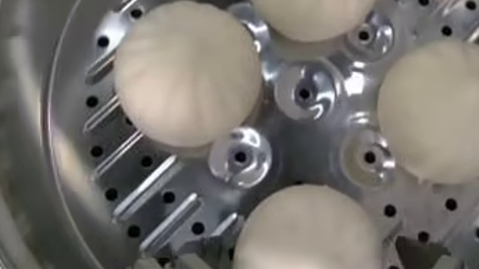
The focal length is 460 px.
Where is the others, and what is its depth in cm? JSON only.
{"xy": [188, 72], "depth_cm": 21.0}
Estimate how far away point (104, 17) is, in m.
0.261
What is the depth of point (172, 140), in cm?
22.8
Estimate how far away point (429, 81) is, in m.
0.220
